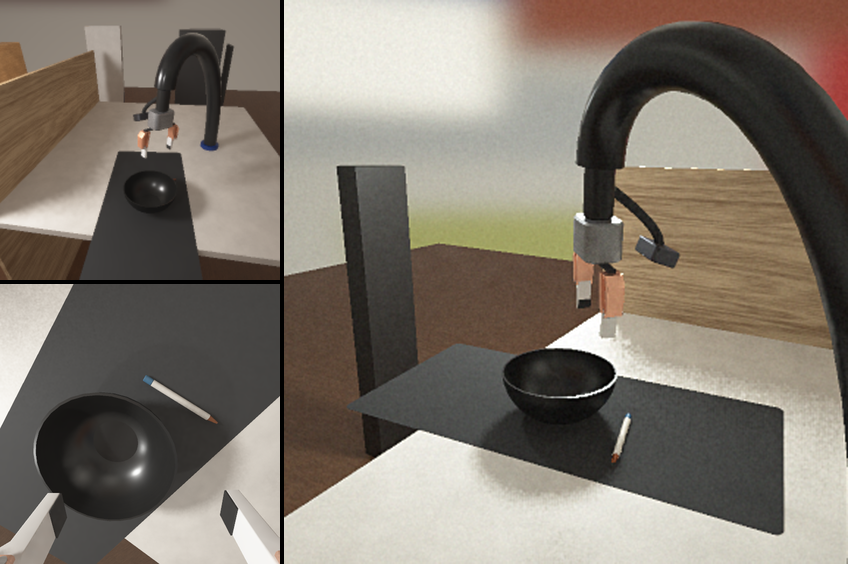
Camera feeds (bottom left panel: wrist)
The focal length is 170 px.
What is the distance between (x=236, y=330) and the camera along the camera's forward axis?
0.227 m

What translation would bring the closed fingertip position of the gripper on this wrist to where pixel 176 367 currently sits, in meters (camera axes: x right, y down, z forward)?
(0.050, -0.132, 0.136)

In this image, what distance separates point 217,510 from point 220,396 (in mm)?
213

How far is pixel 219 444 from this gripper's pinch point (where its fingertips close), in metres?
0.211

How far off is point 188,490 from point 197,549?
14.8 cm

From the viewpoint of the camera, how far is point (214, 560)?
1.199 feet

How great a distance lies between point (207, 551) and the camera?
0.359 metres

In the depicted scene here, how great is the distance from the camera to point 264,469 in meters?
0.288

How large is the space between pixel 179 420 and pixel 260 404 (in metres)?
0.119

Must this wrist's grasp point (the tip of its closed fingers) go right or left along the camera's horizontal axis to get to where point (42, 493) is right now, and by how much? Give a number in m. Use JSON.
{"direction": "left", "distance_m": 0.193}

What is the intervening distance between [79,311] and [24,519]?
412 mm

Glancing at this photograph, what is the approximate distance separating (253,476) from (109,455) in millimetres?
247

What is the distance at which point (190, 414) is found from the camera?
26.8 centimetres

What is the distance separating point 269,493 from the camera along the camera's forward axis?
11.92 inches

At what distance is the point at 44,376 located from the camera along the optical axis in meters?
0.266

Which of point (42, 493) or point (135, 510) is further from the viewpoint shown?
point (42, 493)

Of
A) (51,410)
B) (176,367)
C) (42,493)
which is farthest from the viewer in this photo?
(42,493)

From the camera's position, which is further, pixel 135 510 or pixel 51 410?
pixel 135 510

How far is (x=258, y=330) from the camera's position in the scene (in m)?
0.225

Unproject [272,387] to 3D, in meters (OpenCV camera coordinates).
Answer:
(0.188, -0.051, 0.246)

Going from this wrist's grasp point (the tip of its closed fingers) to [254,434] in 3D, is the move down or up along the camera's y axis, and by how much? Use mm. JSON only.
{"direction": "up", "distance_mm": 35}

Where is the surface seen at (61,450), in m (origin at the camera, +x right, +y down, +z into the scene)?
(-0.120, 0.041, 0.266)

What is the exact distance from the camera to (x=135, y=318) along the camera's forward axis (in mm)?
231

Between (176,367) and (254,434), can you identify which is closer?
(176,367)

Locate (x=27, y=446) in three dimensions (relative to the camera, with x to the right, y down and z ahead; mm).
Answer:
(-201, 41, 310)

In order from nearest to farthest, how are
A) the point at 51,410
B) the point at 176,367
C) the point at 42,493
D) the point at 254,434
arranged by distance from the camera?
the point at 51,410, the point at 176,367, the point at 254,434, the point at 42,493

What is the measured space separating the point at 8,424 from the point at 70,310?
0.211 m
